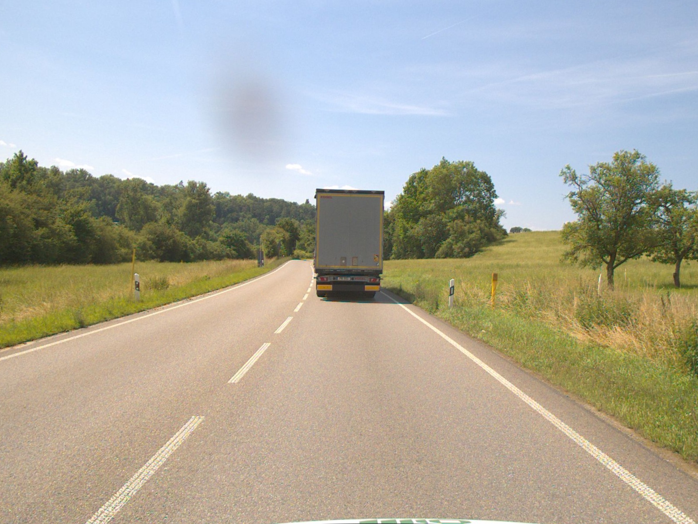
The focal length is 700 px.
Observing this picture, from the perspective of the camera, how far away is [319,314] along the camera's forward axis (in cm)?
1957

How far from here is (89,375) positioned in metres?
9.25

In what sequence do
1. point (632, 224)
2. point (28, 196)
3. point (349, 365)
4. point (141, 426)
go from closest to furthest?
point (141, 426), point (349, 365), point (632, 224), point (28, 196)

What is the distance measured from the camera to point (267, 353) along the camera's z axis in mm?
11714

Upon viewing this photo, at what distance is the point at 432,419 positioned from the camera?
6.92m

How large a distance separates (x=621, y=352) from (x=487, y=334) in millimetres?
3639

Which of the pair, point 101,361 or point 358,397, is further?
point 101,361

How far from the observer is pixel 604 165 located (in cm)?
3085

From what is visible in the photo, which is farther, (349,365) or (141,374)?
(349,365)

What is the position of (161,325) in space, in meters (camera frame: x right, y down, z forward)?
(-4.22, 1.35, 16.02)

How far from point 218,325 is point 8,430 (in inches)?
390

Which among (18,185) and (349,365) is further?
(18,185)

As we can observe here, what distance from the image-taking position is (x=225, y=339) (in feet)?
44.3

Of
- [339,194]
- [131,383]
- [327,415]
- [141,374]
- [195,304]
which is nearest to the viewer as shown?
[327,415]

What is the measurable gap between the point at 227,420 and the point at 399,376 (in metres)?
3.25

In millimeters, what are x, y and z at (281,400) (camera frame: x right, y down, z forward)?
(-738, 1453, 7806)

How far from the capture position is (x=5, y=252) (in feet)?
209

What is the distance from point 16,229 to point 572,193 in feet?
168

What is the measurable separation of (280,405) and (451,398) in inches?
74.3

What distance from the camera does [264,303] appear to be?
23718mm

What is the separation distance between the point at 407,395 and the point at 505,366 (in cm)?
289

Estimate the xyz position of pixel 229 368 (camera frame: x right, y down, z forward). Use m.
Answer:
(-1.66, 1.41, 9.90)

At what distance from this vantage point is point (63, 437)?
20.0 feet
